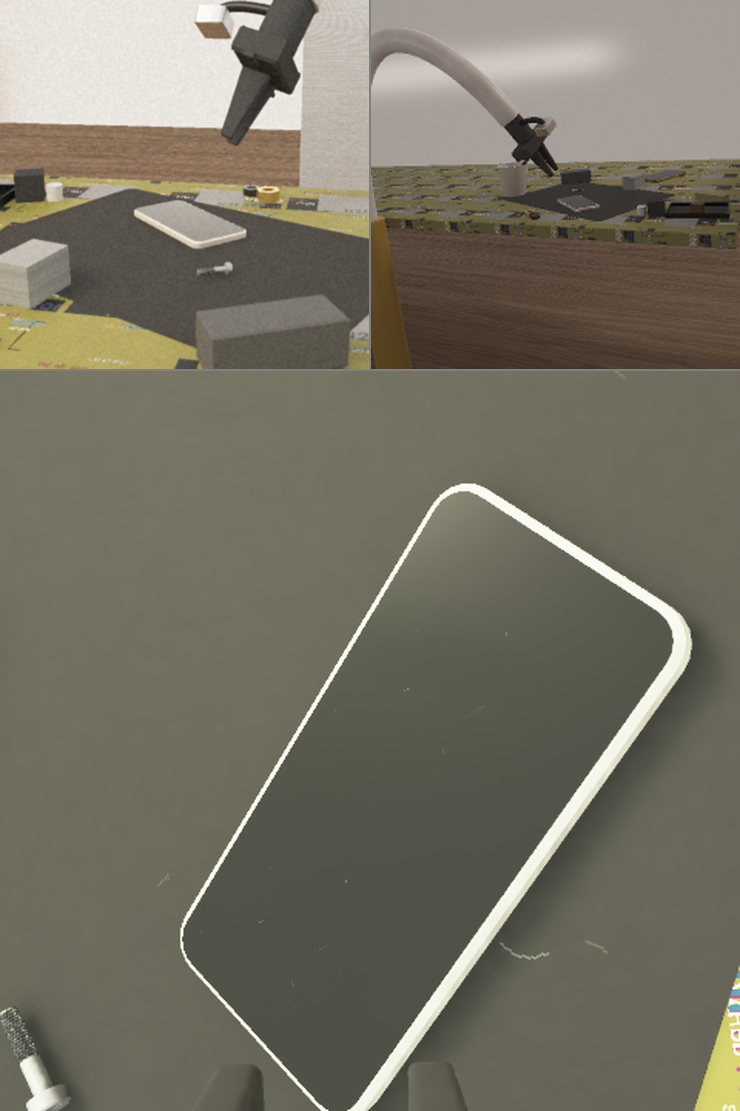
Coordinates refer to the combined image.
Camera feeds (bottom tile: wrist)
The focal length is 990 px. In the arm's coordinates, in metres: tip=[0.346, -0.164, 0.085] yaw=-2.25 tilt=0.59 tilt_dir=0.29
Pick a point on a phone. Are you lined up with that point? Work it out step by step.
Phone: at (427, 791)
Going straight down, the gripper lands at: (570, 981)
Gap right in the picture ≈ -0.030 m
Gap up in the picture ≈ 0.042 m
Picture right, in the arm's axes = (cos(yaw), sin(yaw)) = (cos(-2.25), sin(-2.25)) = (-0.628, -0.778)
Picture up, in the arm's axes = (-sin(yaw), cos(yaw)) = (0.778, -0.628)
Move = gap right × picture right + gap up × picture up = -0.030 × (-0.628, -0.778) + 0.042 × (0.778, -0.628) = (0.052, -0.003) m
New position = tip + move = (0.346, -0.164) + (0.052, -0.003) = (0.398, -0.167) m
Length of the move = √(0.052² + (-0.003)²) = 0.052 m
Lined up (within 0.02 m)? 0.052 ≥ 0.02, so no
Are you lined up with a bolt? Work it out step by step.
Bolt: at (33, 1065)
Going straight down, the gripper lands at: (570, 981)
Gap right in the picture ≈ -0.160 m
Gap up in the picture ≈ -0.036 m
Picture right, in the arm's axes = (cos(yaw), sin(yaw)) = (cos(-2.25), sin(-2.25)) = (-0.628, -0.778)
Picture up, in the arm's axes = (-sin(yaw), cos(yaw)) = (0.778, -0.628)
Move = gap right × picture right + gap up × picture up = -0.160 × (-0.628, -0.778) + (-0.036) × (0.778, -0.628) = (0.072, 0.147) m
New position = tip + move = (0.346, -0.164) + (0.072, 0.147) = (0.418, -0.017) m
Length of the move = √(0.072² + 0.147²) = 0.164 m
Lined up (within 0.02 m)? 0.164 ≥ 0.02, so no
